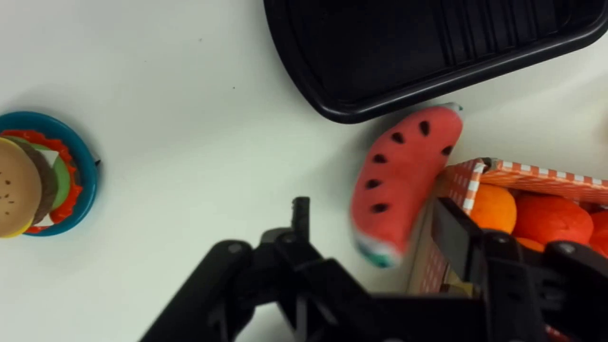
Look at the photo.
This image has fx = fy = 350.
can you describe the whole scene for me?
a black gripper is reaching over a white surface toward a soft-looking watermelon slice. a black tray sits at the top, and a box with a red and white checked edge holds orange and red round items on the right. on the left there's a toy burger on a teal round base.
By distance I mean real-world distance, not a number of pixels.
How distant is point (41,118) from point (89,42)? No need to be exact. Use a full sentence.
The actual distance between point (89,42) and point (41,118) is close to 68 mm.
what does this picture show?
it shows a black gripper over a white surface with a toy watermelon slice, a toy burger, a black tray and a box of round orange and red items.
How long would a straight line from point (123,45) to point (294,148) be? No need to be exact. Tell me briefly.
Going straight from point (123,45) to point (294,148) covers 155 mm.
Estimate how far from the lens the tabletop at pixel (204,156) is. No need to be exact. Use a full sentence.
The z-distance from the camera to the tabletop at pixel (204,156) is 289 mm.
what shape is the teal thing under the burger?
it's round.
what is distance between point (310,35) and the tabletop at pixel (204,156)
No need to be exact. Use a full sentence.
From point (310,35) to the tabletop at pixel (204,156) it is 130 mm.
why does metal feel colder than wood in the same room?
metal conducts heat away from your hand faster than wood does.
